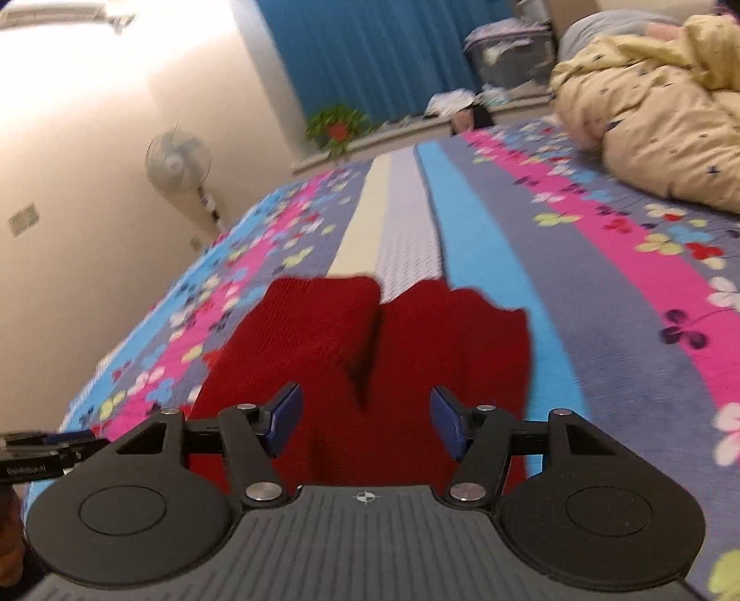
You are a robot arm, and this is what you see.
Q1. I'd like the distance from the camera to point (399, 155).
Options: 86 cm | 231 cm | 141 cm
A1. 141 cm

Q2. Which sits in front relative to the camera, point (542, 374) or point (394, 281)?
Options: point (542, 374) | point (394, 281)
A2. point (542, 374)

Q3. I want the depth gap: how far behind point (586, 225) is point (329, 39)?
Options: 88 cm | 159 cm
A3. 159 cm

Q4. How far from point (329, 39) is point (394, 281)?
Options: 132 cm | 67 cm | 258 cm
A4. 258 cm

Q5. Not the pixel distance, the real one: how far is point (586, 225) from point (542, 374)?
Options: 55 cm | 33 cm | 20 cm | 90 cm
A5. 33 cm

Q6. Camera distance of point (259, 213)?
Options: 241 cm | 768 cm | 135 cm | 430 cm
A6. 135 cm

